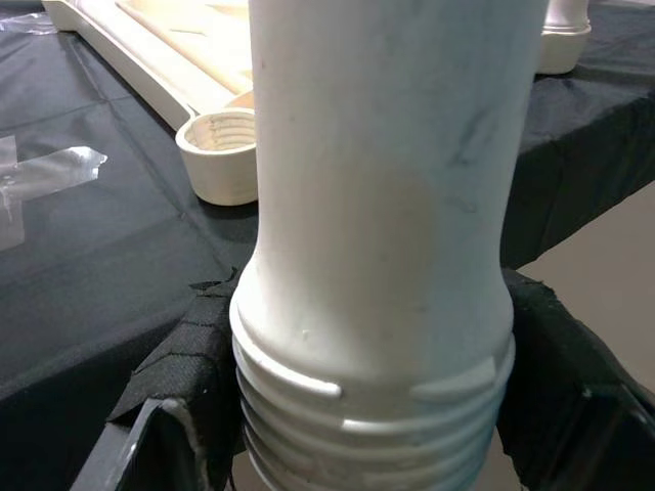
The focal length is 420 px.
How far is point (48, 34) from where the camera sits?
0.497 metres

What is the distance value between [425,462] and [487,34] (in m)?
0.057

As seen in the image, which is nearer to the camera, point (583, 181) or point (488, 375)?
point (488, 375)

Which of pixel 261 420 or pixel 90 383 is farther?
pixel 90 383

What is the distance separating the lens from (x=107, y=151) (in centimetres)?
29.9

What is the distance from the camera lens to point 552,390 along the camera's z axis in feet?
0.210

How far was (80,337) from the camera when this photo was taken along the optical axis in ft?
0.582

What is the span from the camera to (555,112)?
0.331m

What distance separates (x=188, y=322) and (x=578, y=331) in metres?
0.066

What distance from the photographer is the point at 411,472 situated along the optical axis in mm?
61

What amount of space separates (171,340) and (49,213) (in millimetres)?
227

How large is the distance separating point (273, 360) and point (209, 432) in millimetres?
17

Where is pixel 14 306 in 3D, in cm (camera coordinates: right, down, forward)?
(-14.6, 2.7, 19.0)

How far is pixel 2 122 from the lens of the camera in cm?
33.3

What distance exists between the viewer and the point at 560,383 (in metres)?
0.062

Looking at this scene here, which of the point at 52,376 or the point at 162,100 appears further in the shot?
the point at 162,100

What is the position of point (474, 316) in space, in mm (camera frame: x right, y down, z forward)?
(20, 10, 59)

